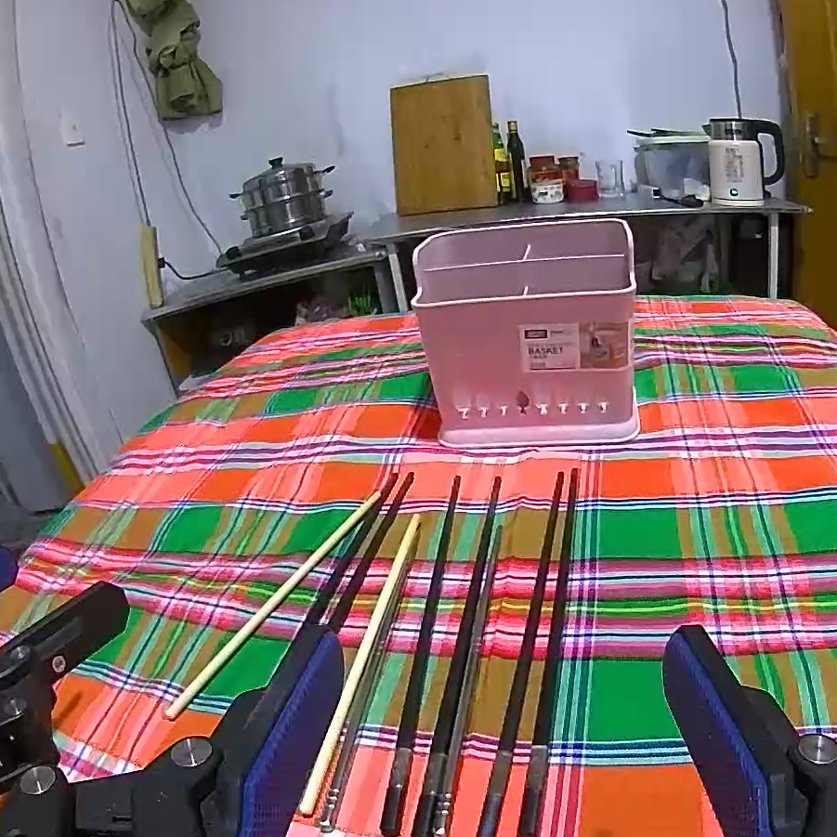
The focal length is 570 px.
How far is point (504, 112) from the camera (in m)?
1.507
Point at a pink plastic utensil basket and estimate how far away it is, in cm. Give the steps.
Pixel: (520, 309)
Edge pixels: (421, 338), (632, 328)
Apparent span = sqrt((632 - 421)**2 + (338 - 328)**2) = 211 px
Actual span ~ 13.9 cm
Depth = focal length * actual span / apparent span = 570 * 13.9 / 211 = 37.5 cm
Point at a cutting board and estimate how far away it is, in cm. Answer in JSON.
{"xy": [438, 121], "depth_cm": 148.6}
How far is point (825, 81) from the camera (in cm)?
108.5
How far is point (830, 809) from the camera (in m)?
0.061
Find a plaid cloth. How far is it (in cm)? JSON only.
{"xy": [789, 506], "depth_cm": 30.2}
